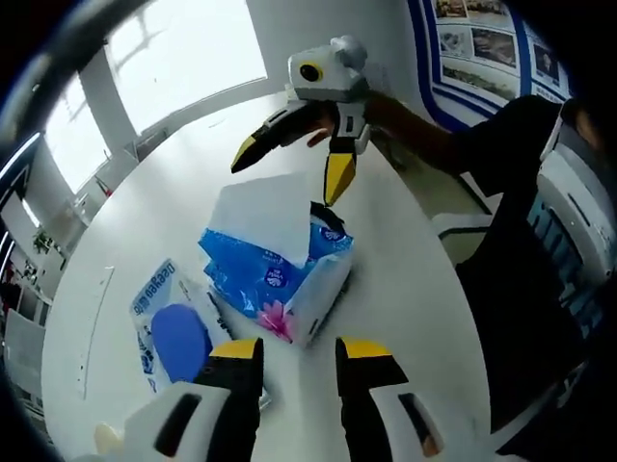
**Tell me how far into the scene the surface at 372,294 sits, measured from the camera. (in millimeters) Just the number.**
184

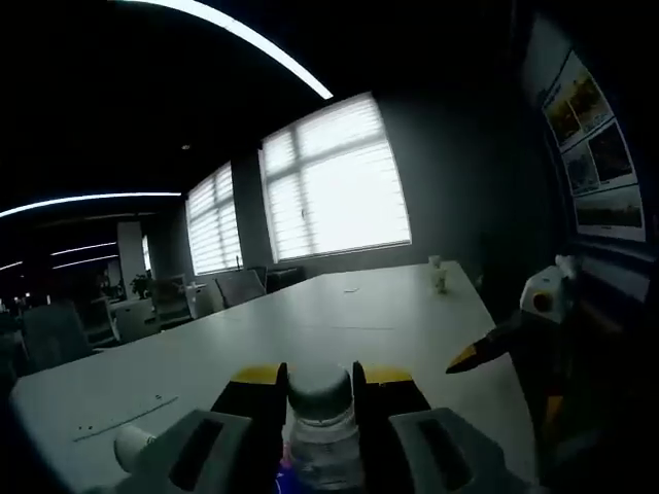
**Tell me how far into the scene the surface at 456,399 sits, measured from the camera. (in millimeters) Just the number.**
219

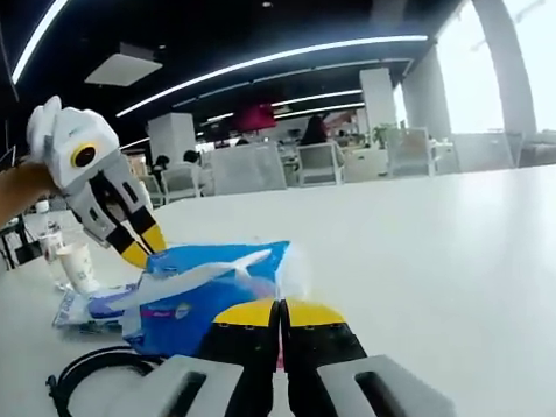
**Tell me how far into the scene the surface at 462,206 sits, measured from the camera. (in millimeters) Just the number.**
481

